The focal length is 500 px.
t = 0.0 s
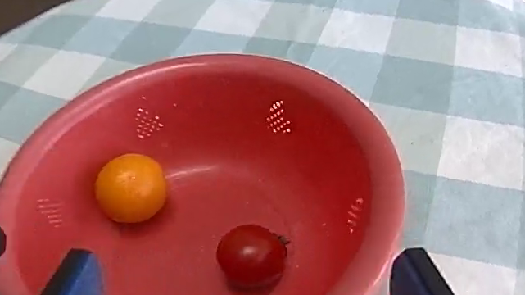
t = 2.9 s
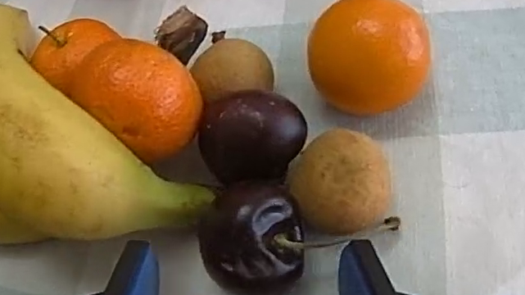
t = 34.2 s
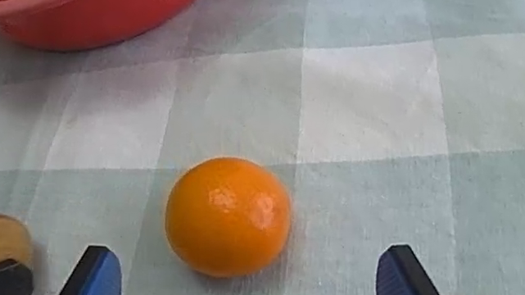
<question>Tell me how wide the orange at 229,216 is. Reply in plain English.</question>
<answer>The orange at 229,216 has a width of 1.5 inches.</answer>
